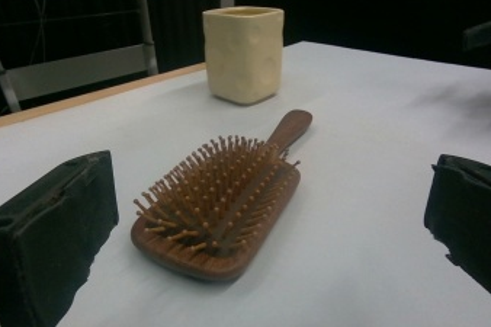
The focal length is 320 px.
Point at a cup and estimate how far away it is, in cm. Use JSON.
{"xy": [241, 28], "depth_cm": 36.0}
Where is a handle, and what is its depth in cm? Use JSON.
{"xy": [294, 125], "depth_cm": 32.6}
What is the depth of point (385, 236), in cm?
21.5
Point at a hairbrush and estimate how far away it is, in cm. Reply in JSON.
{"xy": [212, 208], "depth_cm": 19.4}
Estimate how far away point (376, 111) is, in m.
0.393
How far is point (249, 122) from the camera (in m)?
0.373
